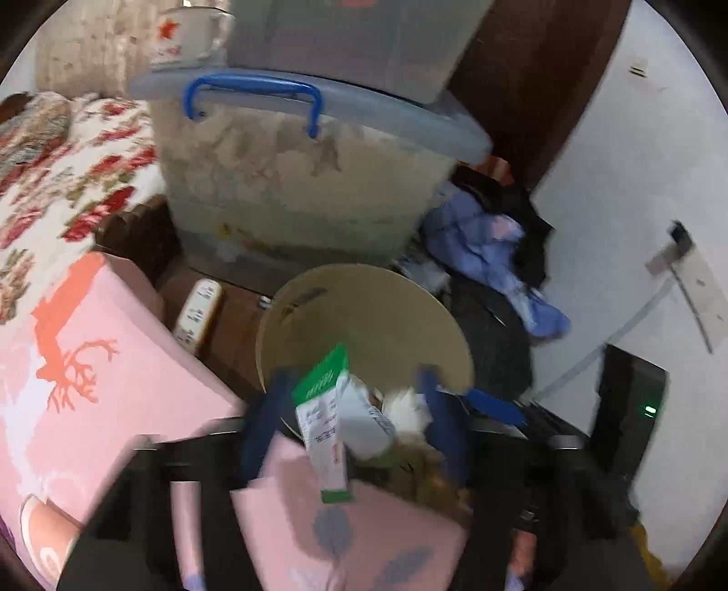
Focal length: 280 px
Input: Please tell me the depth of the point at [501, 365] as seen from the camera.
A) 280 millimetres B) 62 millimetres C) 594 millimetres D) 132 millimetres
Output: C
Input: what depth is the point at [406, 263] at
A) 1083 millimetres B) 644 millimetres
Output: B
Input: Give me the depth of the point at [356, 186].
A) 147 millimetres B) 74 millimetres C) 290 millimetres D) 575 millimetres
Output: C
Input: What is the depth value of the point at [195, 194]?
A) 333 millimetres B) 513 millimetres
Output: A
